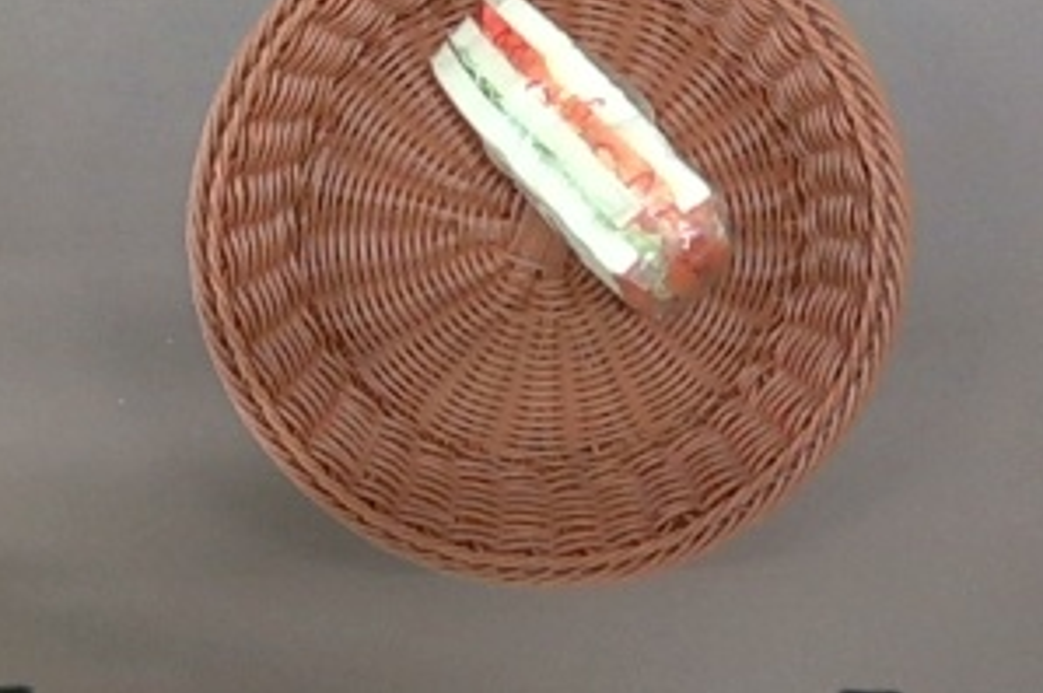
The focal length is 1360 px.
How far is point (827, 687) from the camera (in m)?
0.643
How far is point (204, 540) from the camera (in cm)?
62.9
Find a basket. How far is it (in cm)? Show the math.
Location: (365, 365)
Endpoints: (187, 227), (908, 227)
Size in pixels = 908 − 187 = 721 px
Physical size ≈ 29.2 cm
Distance from the camera = focal length × physical size / size in pixels = 1360 × 29.2 / 721 = 55.1 cm
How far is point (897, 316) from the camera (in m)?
0.557
